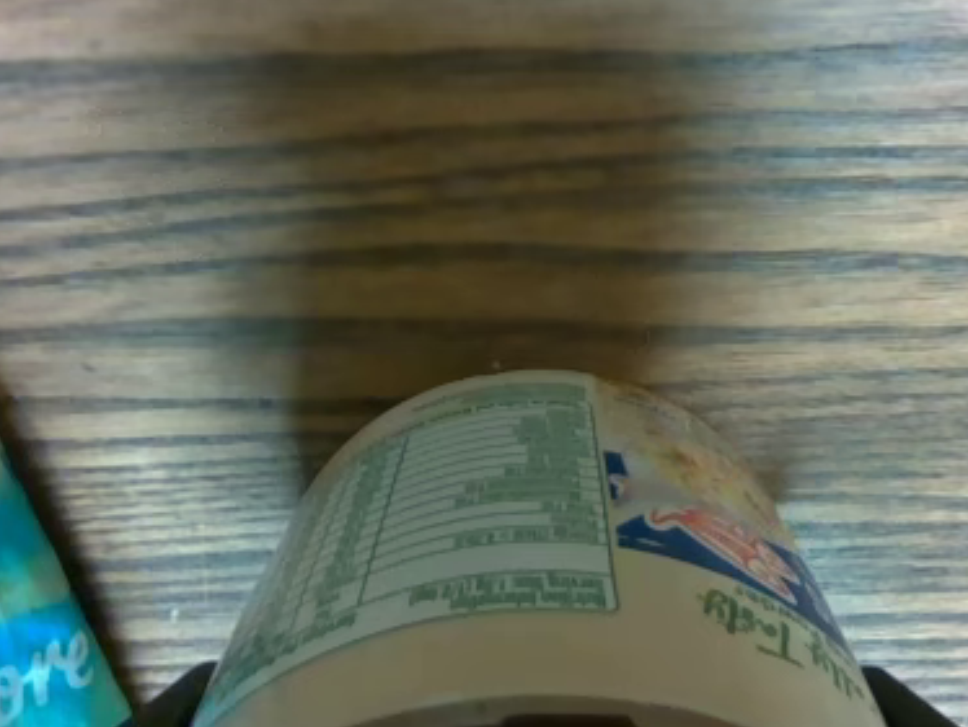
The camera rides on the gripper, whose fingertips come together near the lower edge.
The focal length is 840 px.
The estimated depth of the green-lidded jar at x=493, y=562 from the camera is 7.3 cm.
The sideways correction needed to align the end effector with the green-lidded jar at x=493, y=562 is 0.5 cm left.
